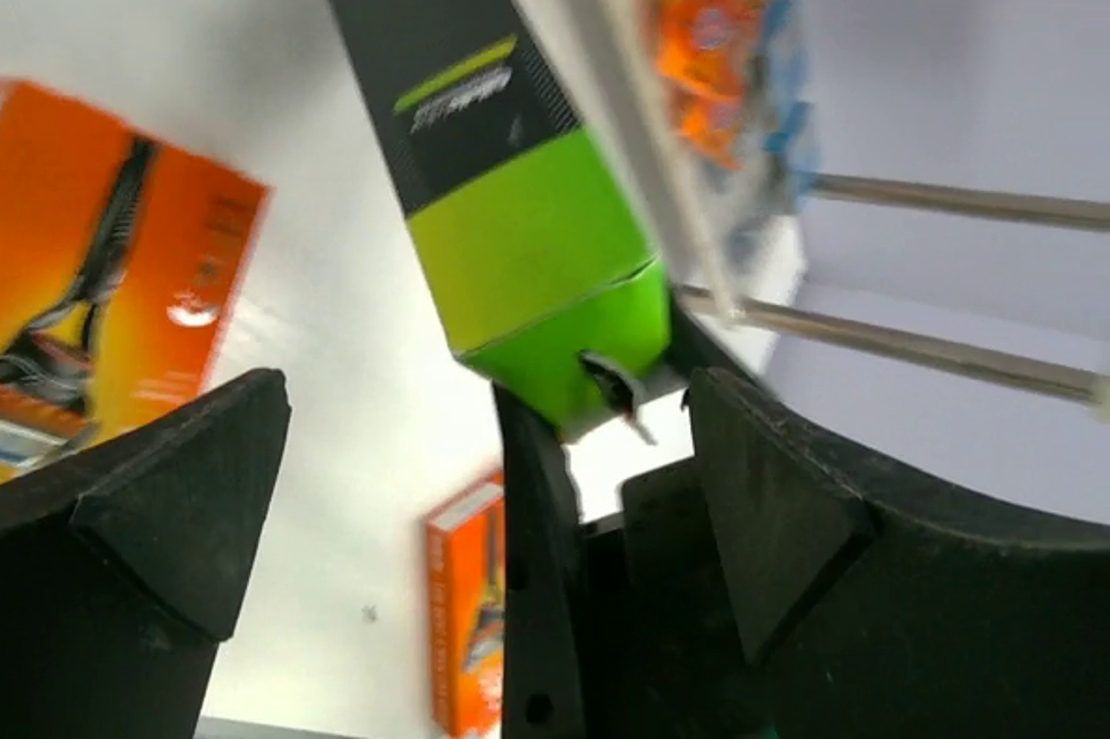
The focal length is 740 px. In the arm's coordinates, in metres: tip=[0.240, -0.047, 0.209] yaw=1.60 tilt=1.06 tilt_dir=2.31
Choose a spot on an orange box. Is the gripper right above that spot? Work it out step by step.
Orange box: pixel (85, 257)
Going straight down, the gripper lands at: (96, 266)
Gap right in the picture ≈ -0.003 m
Gap up in the picture ≈ 0.004 m
Picture right, in the arm's axes = (cos(yaw), sin(yaw)) = (cos(1.60), sin(1.60)) = (-0.029, 1.000)
Picture up, in the arm's axes = (-sin(yaw), cos(yaw)) = (-1.000, -0.029)
Move = gap right * picture right + gap up * picture up = -0.003 * (-0.029, 1.000) + 0.004 * (-1.000, -0.029) = (-0.004, -0.003) m
Target = tip + move = (0.240, -0.047) + (-0.004, -0.003) = (0.236, -0.050) m
Distance to move = sqrt((-0.004)^2 + (-0.003)^2) = 0.005 m
Lined up (within 0.02 m)? 0.005 < 0.02, so yes
